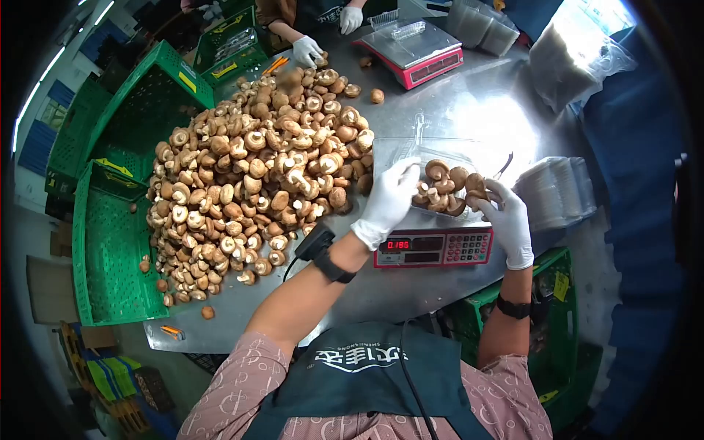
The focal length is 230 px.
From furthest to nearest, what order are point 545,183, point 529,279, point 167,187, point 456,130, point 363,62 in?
point 363,62, point 456,130, point 167,187, point 545,183, point 529,279

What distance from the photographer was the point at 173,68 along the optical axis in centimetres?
49.1

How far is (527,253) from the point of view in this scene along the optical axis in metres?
0.272

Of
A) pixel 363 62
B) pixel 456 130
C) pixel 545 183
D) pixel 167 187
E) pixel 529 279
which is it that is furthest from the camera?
pixel 363 62

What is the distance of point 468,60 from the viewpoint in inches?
26.28

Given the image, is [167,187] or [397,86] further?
[397,86]

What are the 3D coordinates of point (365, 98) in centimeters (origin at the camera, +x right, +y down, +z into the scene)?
(5.8, -37.9, 67.9)

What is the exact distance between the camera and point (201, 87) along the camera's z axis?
69.8 cm

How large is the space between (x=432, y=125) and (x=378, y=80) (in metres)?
0.262

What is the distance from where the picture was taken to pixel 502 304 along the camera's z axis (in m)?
0.308

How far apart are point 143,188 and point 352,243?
1022mm

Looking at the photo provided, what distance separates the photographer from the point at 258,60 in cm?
76.5

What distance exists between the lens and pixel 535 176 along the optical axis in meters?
0.404

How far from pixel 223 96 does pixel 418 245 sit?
3.187 ft

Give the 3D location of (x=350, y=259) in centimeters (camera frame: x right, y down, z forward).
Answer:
(0.4, 6.8, 31.9)

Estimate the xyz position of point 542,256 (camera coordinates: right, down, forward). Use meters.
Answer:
(0.585, 0.132, 0.479)

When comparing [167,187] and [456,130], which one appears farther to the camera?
[456,130]

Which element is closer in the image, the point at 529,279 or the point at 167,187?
the point at 529,279

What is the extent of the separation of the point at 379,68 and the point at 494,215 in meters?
0.659

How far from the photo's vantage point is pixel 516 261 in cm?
27.8

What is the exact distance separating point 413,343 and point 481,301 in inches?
10.64

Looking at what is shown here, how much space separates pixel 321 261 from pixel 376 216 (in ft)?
0.335

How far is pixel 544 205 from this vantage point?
38.4cm
